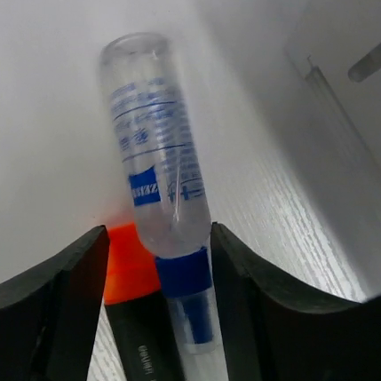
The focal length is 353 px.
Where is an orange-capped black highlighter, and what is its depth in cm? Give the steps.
Location: (131, 269)
Endpoints: (111, 323), (167, 308)
Size in pixels = √((167 − 111)² + (323 − 308)²) = 58 px
True size ≈ 2.5 cm
Distance = focal length × true size ÷ size in pixels = 353 × 2.5 ÷ 58 = 15.2 cm
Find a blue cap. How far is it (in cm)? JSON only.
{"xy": [185, 273], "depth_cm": 14.0}
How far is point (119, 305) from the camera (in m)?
0.15
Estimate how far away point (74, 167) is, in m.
0.17
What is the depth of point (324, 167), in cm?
16.0
